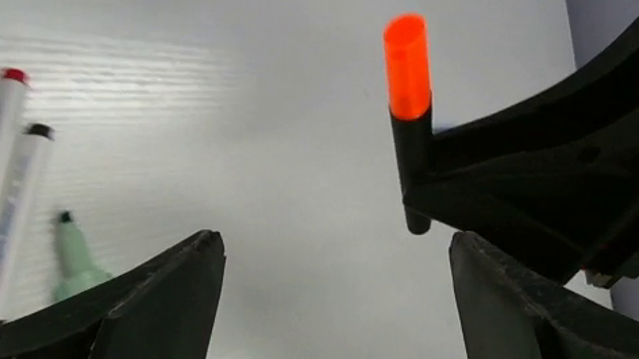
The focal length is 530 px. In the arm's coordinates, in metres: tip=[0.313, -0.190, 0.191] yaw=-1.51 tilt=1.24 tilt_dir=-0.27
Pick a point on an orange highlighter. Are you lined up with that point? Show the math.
Orange highlighter: at (404, 37)
Where the gripper would land if it went straight down: (112, 268)
Error right in the image ~ 0.037 m
Error up in the image ~ 0.078 m
Image right, in the arm's axes = (cos(yaw), sin(yaw)) = (cos(-1.51), sin(-1.51)) = (0.061, -0.998)
Image up, in the arm's axes = (-sin(yaw), cos(yaw)) = (0.998, 0.061)
Move = error right * image right + error up * image up = 0.037 * (0.061, -0.998) + 0.078 * (0.998, 0.061) = (0.080, -0.032) m
Target = tip + move = (0.313, -0.190) + (0.080, -0.032) = (0.393, -0.222) m
Length of the move = sqrt(0.080**2 + (-0.032)**2) = 0.086 m
Lined up (within 0.02 m)? 0.086 >= 0.02, so no
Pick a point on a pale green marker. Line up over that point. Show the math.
Pale green marker: at (84, 275)
Where the gripper would land if it went straight down: (112, 268)
Error right in the image ~ -0.015 m
Error up in the image ~ -0.005 m
Image right, in the arm's axes = (cos(yaw), sin(yaw)) = (cos(-1.51), sin(-1.51)) = (0.061, -0.998)
Image up, in the arm's axes = (-sin(yaw), cos(yaw)) = (0.998, 0.061)
Move = error right * image right + error up * image up = -0.015 * (0.061, -0.998) + (-0.005) * (0.998, 0.061) = (-0.006, 0.015) m
Target = tip + move = (0.313, -0.190) + (-0.006, 0.015) = (0.307, -0.175) m
Length of the move = sqrt((-0.006)**2 + 0.015**2) = 0.016 m
Already lined up (within 0.02 m)? 0.016 < 0.02, so yes
